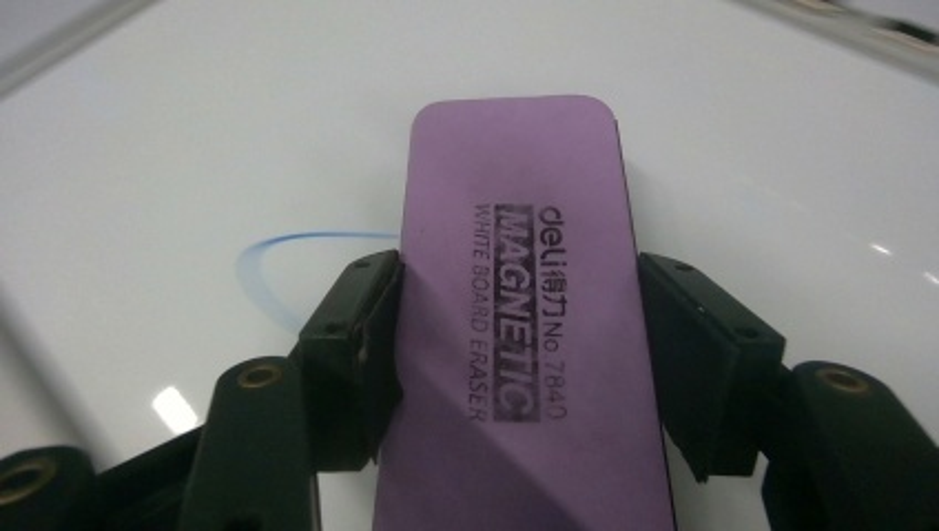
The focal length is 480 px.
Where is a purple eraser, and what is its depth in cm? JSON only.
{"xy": [523, 448], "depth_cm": 7.6}
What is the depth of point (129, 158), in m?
0.161
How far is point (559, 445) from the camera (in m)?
0.075
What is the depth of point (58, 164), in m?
0.162
